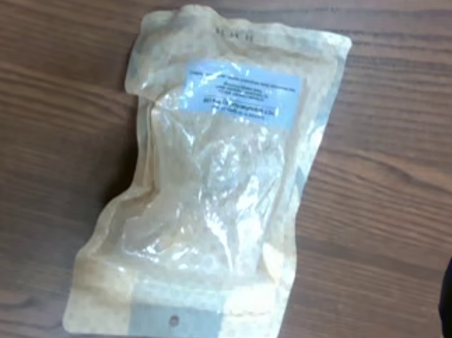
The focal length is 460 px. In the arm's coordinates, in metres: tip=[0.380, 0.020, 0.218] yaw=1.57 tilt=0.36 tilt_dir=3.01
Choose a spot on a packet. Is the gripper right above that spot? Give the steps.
Packet: pixel (185, 261)
Where the gripper would land: (178, 143)
Offset right in the image ≈ 0.005 m
Offset up in the image ≈ -0.077 m
Image right, in the arm's axes = (cos(yaw), sin(yaw)) = (cos(1.57), sin(1.57)) = (0.001, 1.000)
Image up, in the arm's axes = (-sin(yaw), cos(yaw)) = (-1.000, 0.001)
Move = offset right × image right + offset up × image up = 0.005 × (0.001, 1.000) + (-0.077) × (-1.000, 0.001) = (0.077, 0.005) m
New position = tip + move = (0.380, 0.020) + (0.077, 0.005) = (0.457, 0.025) m
Length of the move = √(0.077² + 0.005²) = 0.077 m
Lined up (within 0.02 m)? 0.077 ≥ 0.02, so no
